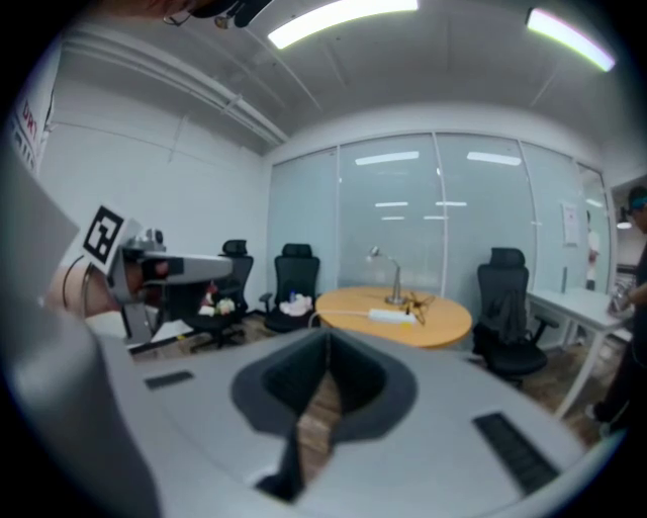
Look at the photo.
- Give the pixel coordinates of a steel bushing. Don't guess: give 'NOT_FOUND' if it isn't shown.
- NOT_FOUND
- How far is pixel (302,205) from me, looking through this camera?
- Roughly 1.87m.
- Where in the image do you see a power strip, and how far from the camera (in m)? Don't guess: give 'NOT_FOUND' if it isn't shown.
- (389,315), 0.69m
